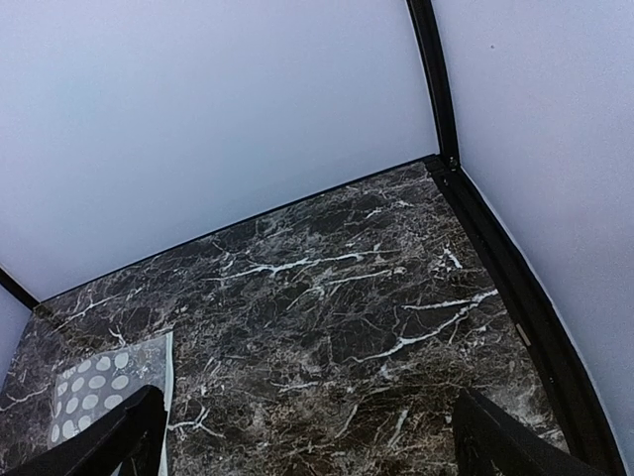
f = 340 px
Compare the depth of the spot at (143, 161) and the spot at (96, 86); which is closer to the camera? Tell me briefly.

Going with the spot at (96, 86).

Give the depth of the spot at (181, 361) relative to the camera. (in cm) No need to be exact. Tell me briefly.

Its depth is about 45 centimetres.

Which has more distance from the camera: the spot at (509, 325) or the spot at (427, 204)? Tell me briefly.

It would be the spot at (427, 204).

what depth is the spot at (99, 57) at
(in cm) No need to be exact. Tell me briefly.

The depth is 43 centimetres.

How far off is the spot at (297, 290) from whoever took this picture? (in cm) No need to be exact. Tell me briefly.

Around 47 centimetres.

So how far is the spot at (427, 204) from the spot at (96, 86)? (in cm) No need to be exact. Tell me briefly.

Straight line: 58 centimetres.

